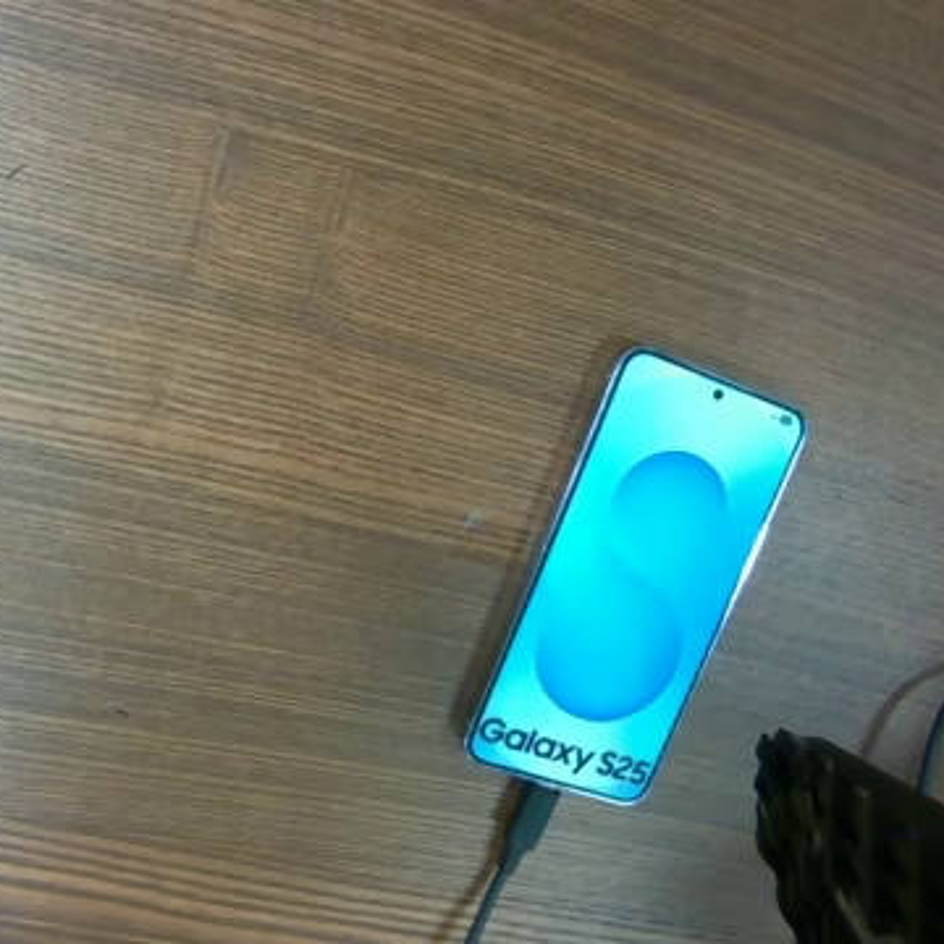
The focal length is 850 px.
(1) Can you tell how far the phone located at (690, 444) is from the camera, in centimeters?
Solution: about 27.3 centimeters
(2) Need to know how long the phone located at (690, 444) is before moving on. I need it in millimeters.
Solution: about 146 millimeters
